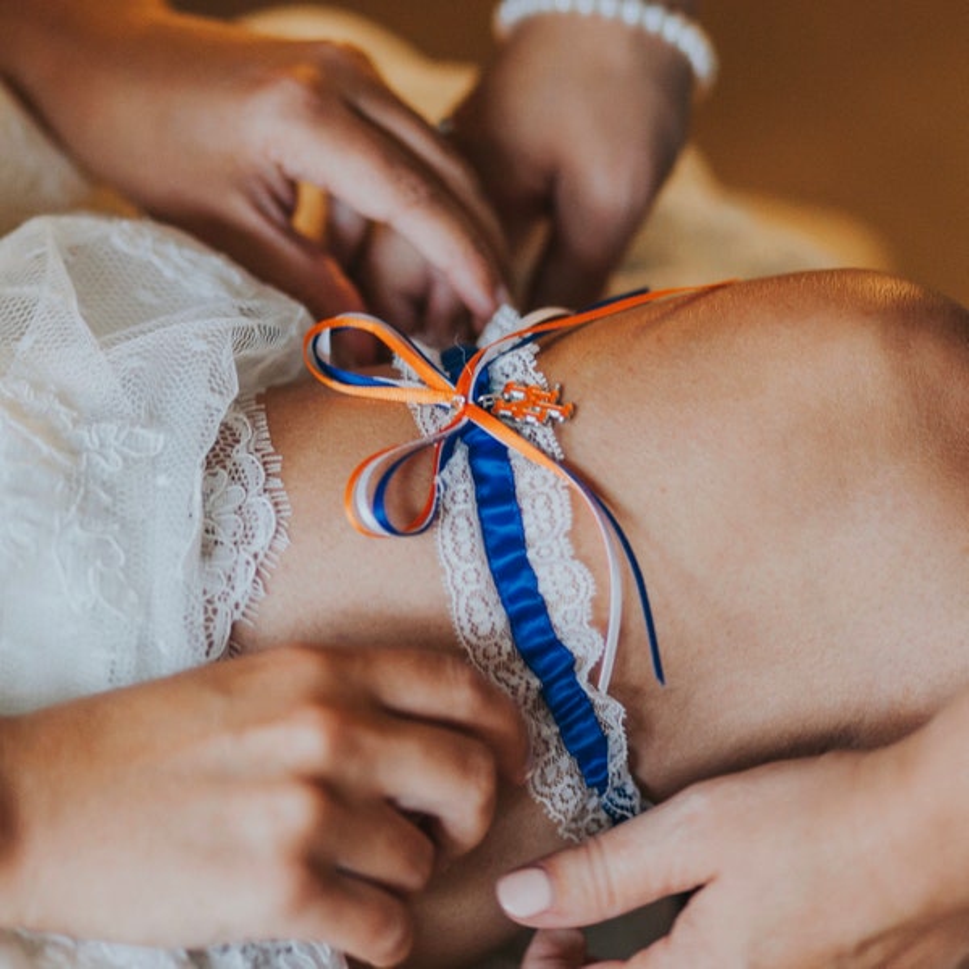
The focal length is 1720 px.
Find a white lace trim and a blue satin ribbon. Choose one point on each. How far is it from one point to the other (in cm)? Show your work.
White lace trim: at (554, 588), depth ≈ 54.6 cm
Blue satin ribbon: at (530, 603), depth ≈ 54.5 cm
Offset across the image ≈ 0.9 cm
Depth offset = 54.6 − 54.5 = 0.1 cm
Total distance = √(offset across the image² + depth offset²) = √(0.9² + 0.1²) = 0.9 cm
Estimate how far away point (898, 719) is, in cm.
55.5
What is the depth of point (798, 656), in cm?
55.5
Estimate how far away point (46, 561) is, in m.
0.517
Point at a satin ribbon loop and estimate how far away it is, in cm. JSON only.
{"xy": [482, 419], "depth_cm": 55.6}
